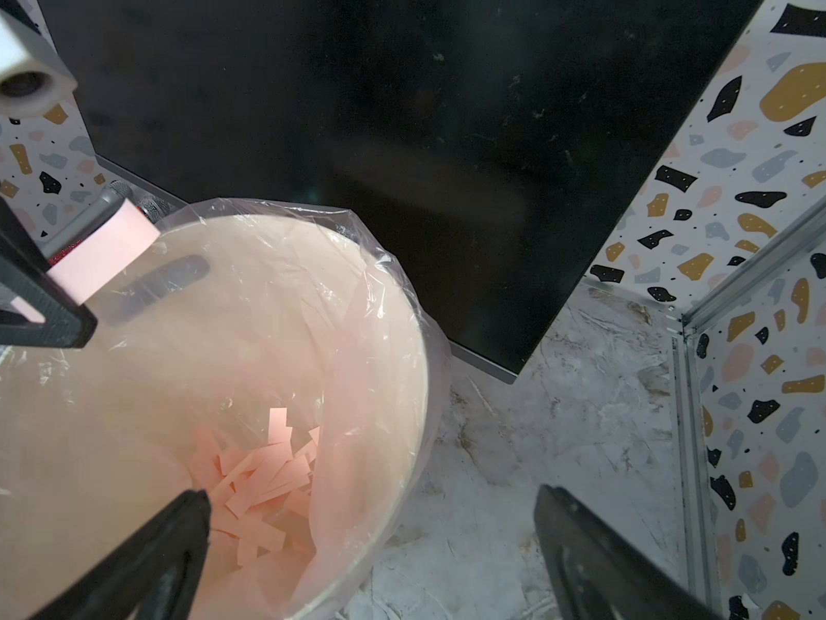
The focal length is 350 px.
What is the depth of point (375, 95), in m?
0.250
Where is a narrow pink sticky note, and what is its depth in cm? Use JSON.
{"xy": [106, 252], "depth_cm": 16.2}
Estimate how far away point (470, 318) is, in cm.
31.2
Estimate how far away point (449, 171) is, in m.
0.252
